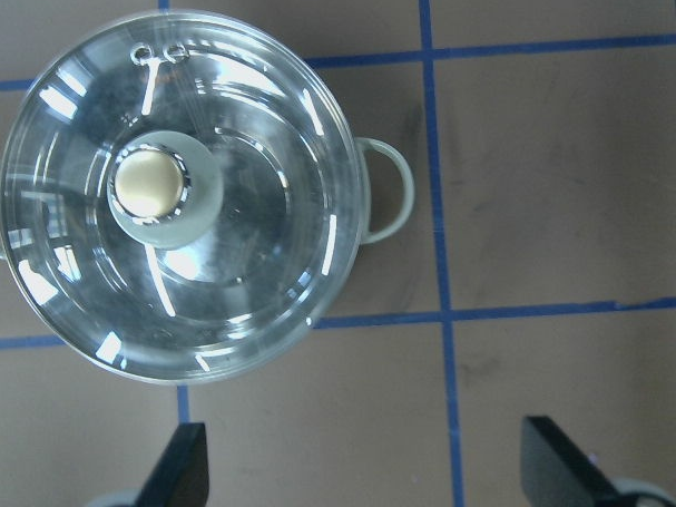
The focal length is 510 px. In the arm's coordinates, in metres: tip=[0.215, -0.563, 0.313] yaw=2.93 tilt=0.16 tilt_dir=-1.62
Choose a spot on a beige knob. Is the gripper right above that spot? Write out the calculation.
Beige knob: at (149, 177)
Going straight down, the gripper lands at: (346, 326)
Gap right in the image ~ -0.105 m
Gap up in the image ~ 0.100 m
Image right, in the arm's axes = (cos(yaw), sin(yaw)) = (cos(2.93), sin(2.93)) = (-0.978, 0.210)
Image up, in the arm's axes = (-sin(yaw), cos(yaw)) = (-0.210, -0.978)
Move = gap right * image right + gap up * image up = -0.105 * (-0.978, 0.210) + 0.100 * (-0.210, -0.978) = (0.082, -0.120) m
Target = tip + move = (0.215, -0.563) + (0.082, -0.120) = (0.297, -0.683) m
Length of the move = sqrt(0.082**2 + (-0.120)**2) = 0.145 m
Lined up (within 0.02 m)? 0.145 >= 0.02, so no
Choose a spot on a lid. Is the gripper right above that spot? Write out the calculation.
Lid: at (182, 205)
Going straight down, the gripper lands at: (346, 326)
Gap right in the image ~ -0.090 m
Gap up in the image ~ 0.086 m
Image right, in the arm's axes = (cos(yaw), sin(yaw)) = (cos(2.93), sin(2.93)) = (-0.978, 0.210)
Image up, in the arm's axes = (-sin(yaw), cos(yaw)) = (-0.210, -0.978)
Move = gap right * image right + gap up * image up = -0.090 * (-0.978, 0.210) + 0.086 * (-0.210, -0.978) = (0.070, -0.103) m
Target = tip + move = (0.215, -0.563) + (0.070, -0.103) = (0.285, -0.666) m
Length of the move = sqrt(0.070**2 + (-0.103)**2) = 0.125 m
Lined up (within 0.02 m)? 0.125 >= 0.02, so no
